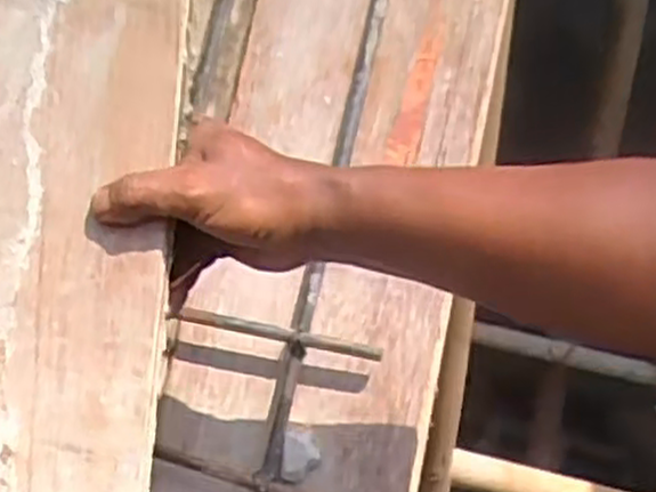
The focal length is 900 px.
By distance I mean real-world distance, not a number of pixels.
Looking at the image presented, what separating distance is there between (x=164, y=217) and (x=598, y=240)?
0.713 feet

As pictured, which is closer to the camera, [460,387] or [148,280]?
[148,280]

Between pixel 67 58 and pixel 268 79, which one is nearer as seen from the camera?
pixel 67 58

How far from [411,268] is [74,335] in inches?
7.17

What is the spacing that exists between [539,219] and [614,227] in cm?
3.4

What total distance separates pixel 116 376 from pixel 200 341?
0.17 meters

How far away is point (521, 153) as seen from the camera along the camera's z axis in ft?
5.72

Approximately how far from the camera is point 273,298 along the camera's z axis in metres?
0.66

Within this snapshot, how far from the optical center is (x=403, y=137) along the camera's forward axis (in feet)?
2.08

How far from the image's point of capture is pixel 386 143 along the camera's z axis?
2.088 feet

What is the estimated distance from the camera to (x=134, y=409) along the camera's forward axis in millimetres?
477

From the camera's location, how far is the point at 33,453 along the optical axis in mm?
497

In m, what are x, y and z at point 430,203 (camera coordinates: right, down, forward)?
(0.050, -0.020, 0.430)

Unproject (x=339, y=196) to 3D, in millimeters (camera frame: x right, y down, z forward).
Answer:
(6, -25, 455)

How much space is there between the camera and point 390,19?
25.02 inches

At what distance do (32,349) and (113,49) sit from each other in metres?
0.17

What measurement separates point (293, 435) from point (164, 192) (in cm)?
22.8

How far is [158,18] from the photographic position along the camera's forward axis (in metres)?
0.47

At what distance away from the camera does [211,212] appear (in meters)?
0.46

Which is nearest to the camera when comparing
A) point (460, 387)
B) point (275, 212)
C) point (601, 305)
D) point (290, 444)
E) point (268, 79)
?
point (601, 305)

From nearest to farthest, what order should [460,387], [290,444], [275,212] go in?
[275,212], [290,444], [460,387]

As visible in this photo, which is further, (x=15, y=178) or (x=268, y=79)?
(x=268, y=79)

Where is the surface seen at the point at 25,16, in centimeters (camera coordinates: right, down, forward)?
(-16.2, -12.4, 49.5)
